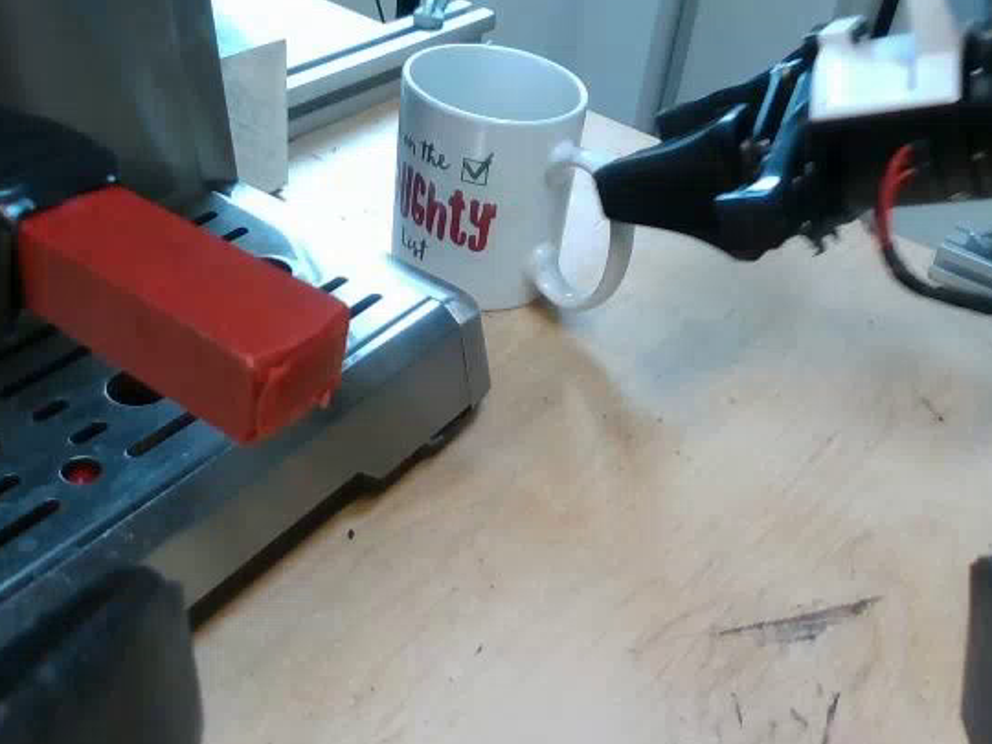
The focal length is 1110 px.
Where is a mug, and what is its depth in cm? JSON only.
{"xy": [493, 175], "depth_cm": 46.5}
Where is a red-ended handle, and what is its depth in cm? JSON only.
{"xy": [180, 304], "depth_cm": 15.3}
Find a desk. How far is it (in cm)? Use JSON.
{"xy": [750, 478], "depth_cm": 44.7}
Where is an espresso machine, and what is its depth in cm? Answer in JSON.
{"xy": [70, 56], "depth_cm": 36.7}
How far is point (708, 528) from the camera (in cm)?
42.1
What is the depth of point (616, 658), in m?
0.365
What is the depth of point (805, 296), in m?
0.569
